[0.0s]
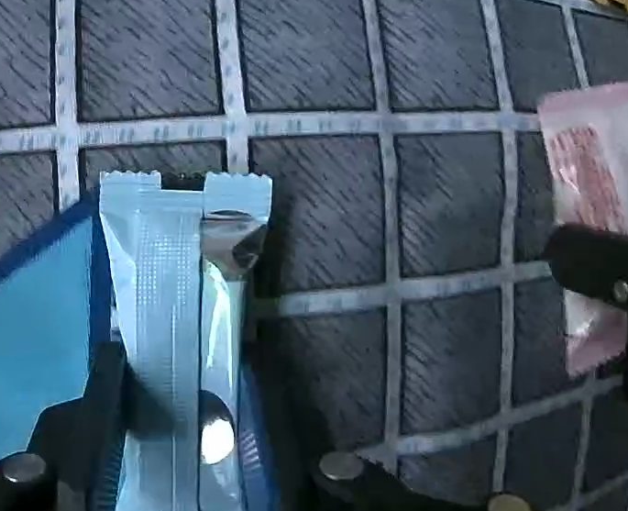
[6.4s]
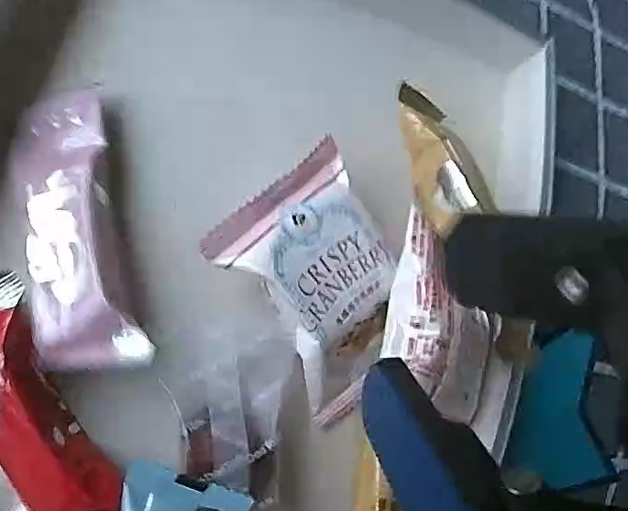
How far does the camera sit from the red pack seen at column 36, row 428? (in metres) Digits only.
0.15

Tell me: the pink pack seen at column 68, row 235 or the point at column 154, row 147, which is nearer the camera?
pink pack seen at column 68, row 235

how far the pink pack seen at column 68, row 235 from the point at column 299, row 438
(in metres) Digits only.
0.10

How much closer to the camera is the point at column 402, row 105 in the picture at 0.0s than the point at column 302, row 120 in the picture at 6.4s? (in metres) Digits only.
0.06

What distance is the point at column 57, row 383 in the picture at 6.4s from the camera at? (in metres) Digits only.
0.17

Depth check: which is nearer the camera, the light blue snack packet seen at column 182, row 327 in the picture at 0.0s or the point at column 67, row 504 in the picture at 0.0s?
point at column 67, row 504 in the picture at 0.0s

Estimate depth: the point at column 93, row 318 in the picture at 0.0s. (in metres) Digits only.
0.12

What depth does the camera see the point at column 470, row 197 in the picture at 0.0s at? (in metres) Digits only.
0.15

